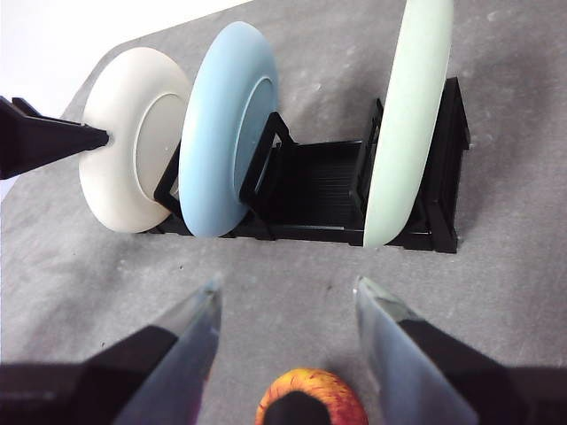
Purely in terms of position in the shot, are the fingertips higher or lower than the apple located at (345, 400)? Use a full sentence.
In the shot, the fingertips appear higher than the apple located at (345, 400).
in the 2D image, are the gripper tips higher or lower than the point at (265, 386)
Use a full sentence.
In the 2D image, the gripper tips appear higher than the point at (265, 386).
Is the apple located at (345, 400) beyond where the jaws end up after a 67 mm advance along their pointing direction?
Yes.
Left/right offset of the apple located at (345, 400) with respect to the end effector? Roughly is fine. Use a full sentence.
The off-center distance of the apple located at (345, 400) from the gripper centerline is 36 mm to the right.
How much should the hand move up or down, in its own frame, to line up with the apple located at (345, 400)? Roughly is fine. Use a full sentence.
For the arm to point straight at the apple located at (345, 400), its up/down shift in the gripper's own frame is 138 mm down.
